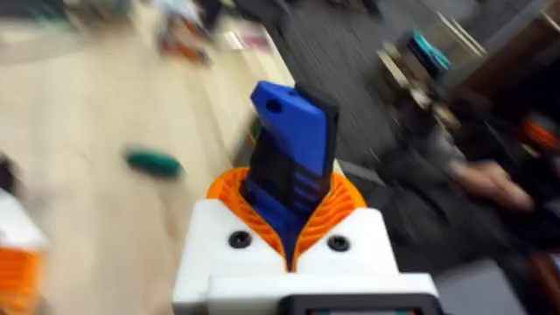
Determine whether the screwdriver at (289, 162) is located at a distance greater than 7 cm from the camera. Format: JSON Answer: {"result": true}
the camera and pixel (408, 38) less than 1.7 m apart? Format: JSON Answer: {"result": false}
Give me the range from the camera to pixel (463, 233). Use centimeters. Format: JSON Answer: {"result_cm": 238.3}
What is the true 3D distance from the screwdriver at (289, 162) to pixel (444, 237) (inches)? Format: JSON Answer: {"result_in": 95.8}
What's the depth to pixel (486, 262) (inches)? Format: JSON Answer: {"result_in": 90.7}
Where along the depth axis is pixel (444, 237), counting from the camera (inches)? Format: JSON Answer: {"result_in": 88.2}
